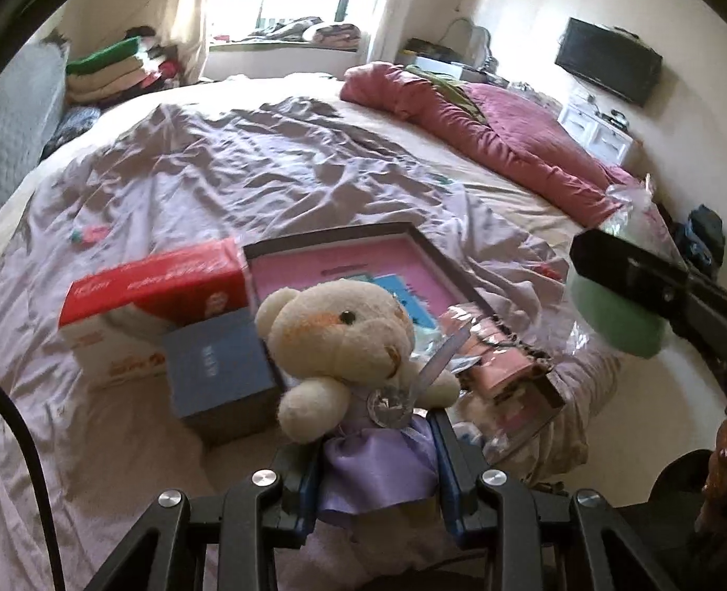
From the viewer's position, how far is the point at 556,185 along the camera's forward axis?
70.2 cm

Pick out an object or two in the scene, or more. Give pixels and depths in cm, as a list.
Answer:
- lilac sheet (258, 161): 56.6 cm
- dark-framed pink tray (363, 266): 38.2 cm
- rolled pink quilt (494, 129): 86.0 cm
- green ball (615, 313): 9.0 cm
- blue box (216, 371): 20.1 cm
- cream teddy bear (342, 334): 9.8 cm

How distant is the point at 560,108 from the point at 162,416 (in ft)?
9.09

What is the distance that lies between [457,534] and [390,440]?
3.5cm

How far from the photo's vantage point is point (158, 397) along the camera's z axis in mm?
230

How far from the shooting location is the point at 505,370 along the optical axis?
221 mm

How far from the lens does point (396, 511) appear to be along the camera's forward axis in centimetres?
8.6

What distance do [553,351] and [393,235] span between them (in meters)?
0.26

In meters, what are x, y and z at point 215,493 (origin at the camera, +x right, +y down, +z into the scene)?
(-0.111, 0.139, 0.184)

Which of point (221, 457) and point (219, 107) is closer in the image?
point (221, 457)

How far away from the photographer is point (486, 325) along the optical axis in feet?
0.85

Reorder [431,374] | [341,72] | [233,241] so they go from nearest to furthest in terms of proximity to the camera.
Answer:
[431,374], [233,241], [341,72]

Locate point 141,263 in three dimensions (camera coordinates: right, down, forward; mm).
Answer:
(-194, -34, 234)

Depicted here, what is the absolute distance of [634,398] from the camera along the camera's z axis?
94.4cm

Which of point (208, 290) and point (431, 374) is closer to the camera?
point (431, 374)

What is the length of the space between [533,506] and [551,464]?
32.2 cm

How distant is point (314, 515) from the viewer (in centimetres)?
7.3

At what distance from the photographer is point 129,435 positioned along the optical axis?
19.8cm
